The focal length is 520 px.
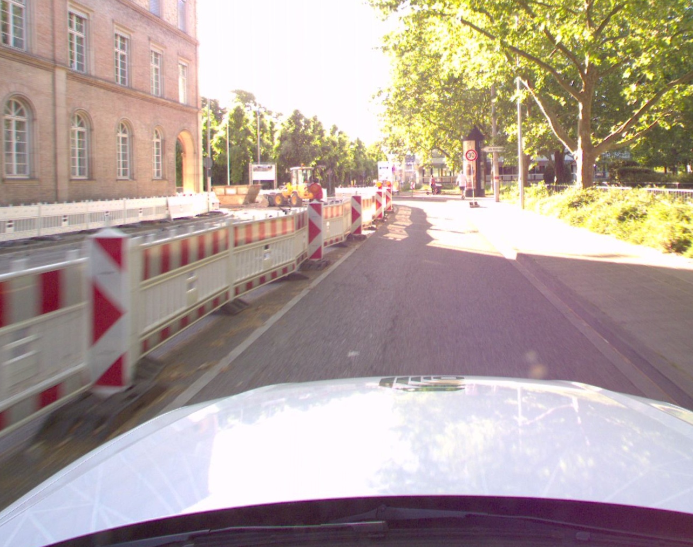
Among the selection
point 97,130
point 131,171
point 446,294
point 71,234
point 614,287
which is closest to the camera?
point 614,287

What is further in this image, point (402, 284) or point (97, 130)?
point (97, 130)

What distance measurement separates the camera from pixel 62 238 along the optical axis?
17.1 metres

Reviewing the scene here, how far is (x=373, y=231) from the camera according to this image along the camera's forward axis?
54.0 ft

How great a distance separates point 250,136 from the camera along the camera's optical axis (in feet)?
190

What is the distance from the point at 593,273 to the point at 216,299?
522cm

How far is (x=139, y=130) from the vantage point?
2597 centimetres

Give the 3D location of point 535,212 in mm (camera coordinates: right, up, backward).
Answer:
(7404, 2269, -19550)

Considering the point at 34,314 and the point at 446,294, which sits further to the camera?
the point at 446,294

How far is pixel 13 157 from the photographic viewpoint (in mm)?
18673

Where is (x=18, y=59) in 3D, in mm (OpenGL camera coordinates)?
(-10799, 7116, -18049)

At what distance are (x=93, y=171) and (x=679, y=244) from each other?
72.0 ft

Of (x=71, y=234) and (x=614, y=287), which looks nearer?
(x=614, y=287)

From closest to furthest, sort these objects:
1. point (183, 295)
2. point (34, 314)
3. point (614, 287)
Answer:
point (34, 314) → point (183, 295) → point (614, 287)

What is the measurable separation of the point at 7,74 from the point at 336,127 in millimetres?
60324

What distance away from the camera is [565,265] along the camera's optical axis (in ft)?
27.2

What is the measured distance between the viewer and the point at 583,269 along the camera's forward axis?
784 centimetres

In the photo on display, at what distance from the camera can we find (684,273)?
22.4ft

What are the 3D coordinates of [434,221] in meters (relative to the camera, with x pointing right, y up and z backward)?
(3.37, 1.88, -19.34)

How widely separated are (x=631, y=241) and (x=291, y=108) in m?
49.8

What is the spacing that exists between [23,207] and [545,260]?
17.6 meters

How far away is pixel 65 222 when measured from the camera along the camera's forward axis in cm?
1788

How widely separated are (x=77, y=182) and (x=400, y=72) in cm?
2077
